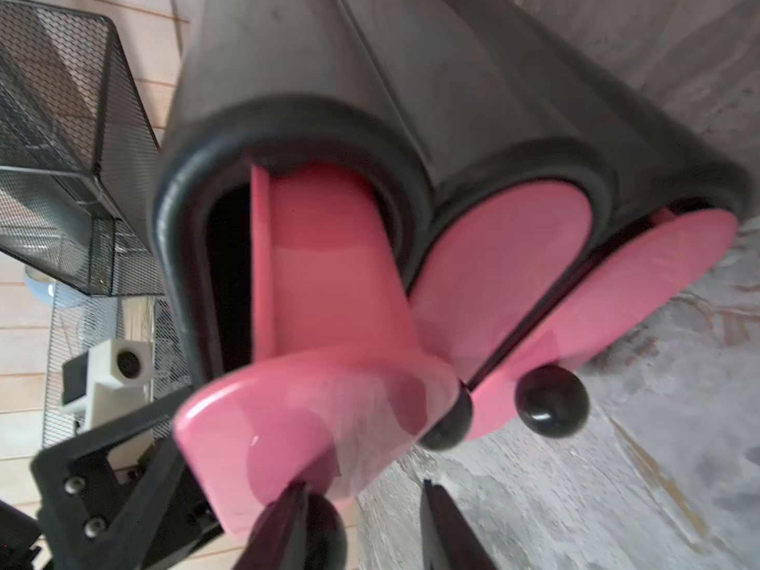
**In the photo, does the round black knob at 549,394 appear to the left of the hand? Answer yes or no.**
no

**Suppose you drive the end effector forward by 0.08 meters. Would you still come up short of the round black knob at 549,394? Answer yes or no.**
no

